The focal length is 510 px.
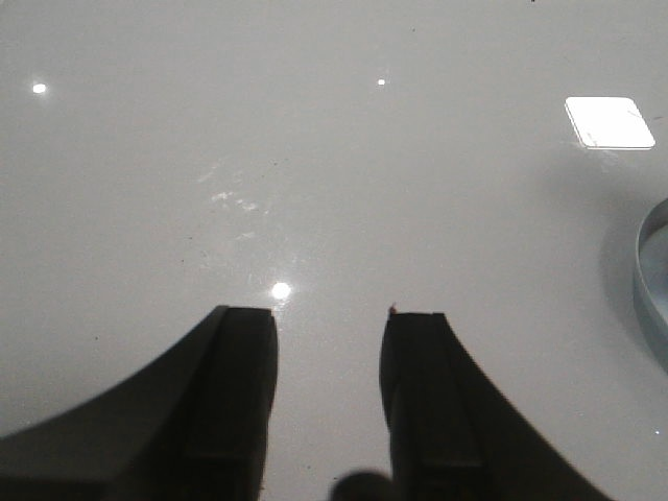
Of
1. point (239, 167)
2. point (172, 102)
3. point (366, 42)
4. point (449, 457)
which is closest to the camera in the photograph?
point (449, 457)

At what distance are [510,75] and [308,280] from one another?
31.9 cm

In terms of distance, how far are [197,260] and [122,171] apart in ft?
0.377

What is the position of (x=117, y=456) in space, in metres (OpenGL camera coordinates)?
(-0.026, -0.027, -0.061)

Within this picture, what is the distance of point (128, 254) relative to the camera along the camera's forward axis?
37.7 cm

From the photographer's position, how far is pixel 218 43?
21.42 inches

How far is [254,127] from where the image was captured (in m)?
0.465

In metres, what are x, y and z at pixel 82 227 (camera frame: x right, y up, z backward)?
(-0.191, 0.000, -0.391)

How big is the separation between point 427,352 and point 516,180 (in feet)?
1.217

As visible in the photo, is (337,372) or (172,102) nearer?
(337,372)

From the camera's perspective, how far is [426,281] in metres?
0.372

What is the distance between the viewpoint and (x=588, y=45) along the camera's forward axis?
0.564 metres

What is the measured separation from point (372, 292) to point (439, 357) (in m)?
0.269

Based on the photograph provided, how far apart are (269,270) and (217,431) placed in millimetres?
293

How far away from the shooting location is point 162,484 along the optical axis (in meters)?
0.070

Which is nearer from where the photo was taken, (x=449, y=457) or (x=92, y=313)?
(x=449, y=457)

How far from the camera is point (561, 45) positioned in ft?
1.844

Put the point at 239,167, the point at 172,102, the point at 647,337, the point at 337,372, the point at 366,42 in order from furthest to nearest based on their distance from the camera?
the point at 366,42 → the point at 172,102 → the point at 239,167 → the point at 647,337 → the point at 337,372

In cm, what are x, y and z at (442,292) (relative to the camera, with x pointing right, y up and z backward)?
(7.7, -4.7, -36.6)

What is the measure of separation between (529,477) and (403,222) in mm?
341

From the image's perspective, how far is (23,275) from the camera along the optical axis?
14.33 inches

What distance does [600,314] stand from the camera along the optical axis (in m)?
0.360

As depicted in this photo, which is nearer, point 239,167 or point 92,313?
point 92,313
